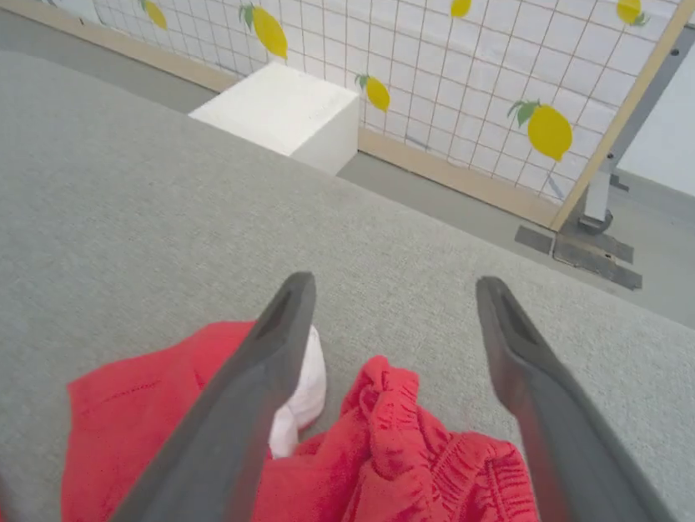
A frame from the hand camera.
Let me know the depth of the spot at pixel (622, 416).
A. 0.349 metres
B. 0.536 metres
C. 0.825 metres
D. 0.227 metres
D

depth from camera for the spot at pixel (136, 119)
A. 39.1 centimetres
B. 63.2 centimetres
A

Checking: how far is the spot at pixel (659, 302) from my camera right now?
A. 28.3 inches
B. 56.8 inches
A

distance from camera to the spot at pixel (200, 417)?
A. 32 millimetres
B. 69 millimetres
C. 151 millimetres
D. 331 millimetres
B

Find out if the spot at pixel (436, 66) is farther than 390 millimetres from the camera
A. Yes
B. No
A

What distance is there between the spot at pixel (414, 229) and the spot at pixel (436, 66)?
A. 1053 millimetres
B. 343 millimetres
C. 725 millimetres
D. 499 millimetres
D

